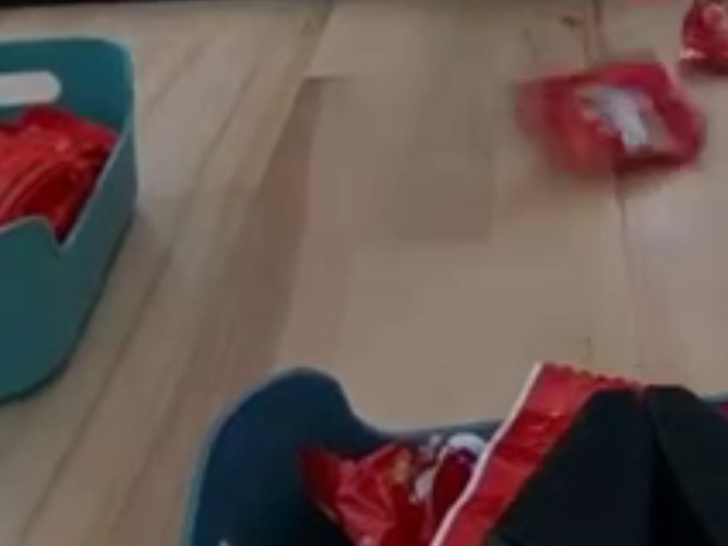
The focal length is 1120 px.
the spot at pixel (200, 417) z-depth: 13.0 in
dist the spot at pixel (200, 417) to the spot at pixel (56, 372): 2.1 in
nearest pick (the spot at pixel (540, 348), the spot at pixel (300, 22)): the spot at pixel (540, 348)
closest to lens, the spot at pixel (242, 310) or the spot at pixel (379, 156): the spot at pixel (242, 310)
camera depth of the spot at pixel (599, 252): 14.8 in
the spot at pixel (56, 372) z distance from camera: 14.0 in
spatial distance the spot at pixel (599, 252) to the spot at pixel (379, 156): 4.5 in
